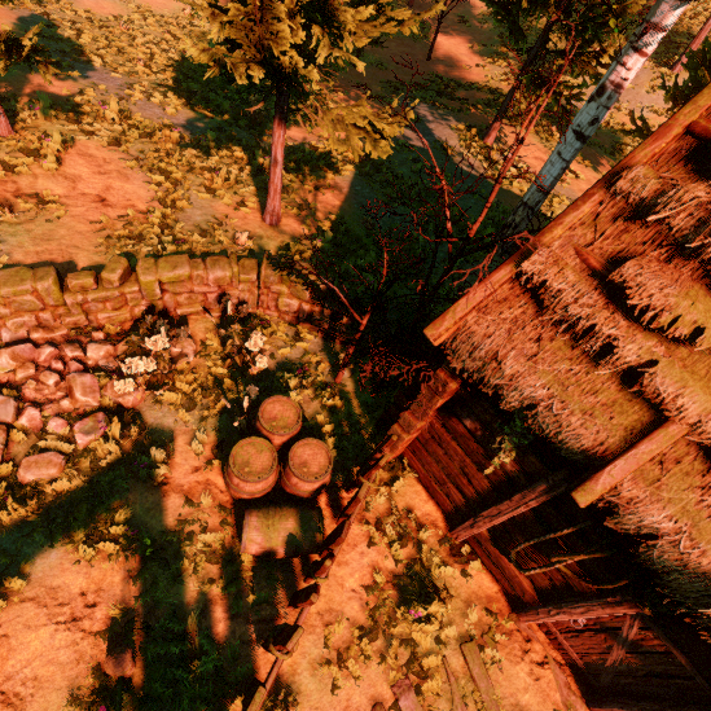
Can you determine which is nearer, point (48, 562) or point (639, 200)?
point (639, 200)

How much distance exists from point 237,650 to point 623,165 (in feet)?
22.7

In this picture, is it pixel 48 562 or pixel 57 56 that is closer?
pixel 48 562

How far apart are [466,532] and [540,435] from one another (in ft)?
9.21

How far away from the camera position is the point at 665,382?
3657mm

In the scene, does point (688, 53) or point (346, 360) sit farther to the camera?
point (688, 53)

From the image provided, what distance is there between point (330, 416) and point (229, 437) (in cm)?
174

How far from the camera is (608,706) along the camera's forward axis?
5360 millimetres

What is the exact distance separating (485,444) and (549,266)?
247cm

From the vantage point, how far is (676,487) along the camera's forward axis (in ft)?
11.9

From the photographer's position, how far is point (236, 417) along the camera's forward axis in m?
6.43

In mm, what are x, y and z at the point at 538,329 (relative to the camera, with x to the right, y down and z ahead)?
(1827, -246, 4243)

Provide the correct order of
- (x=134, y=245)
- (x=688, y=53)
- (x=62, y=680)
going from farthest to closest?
1. (x=688, y=53)
2. (x=134, y=245)
3. (x=62, y=680)

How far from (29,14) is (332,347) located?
1660cm

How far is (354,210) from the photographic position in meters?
11.1

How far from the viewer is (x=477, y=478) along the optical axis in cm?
585

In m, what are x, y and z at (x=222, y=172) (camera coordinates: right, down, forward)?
(-3.32, -4.47, 10.42)

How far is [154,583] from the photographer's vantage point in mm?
5137

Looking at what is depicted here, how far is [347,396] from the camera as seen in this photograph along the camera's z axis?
25.1 feet

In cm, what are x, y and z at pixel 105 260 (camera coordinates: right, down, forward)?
(-486, -181, 802)

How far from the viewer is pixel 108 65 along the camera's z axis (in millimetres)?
13119

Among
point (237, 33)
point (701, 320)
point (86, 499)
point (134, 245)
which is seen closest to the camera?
point (701, 320)

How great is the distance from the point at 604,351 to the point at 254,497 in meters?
4.62
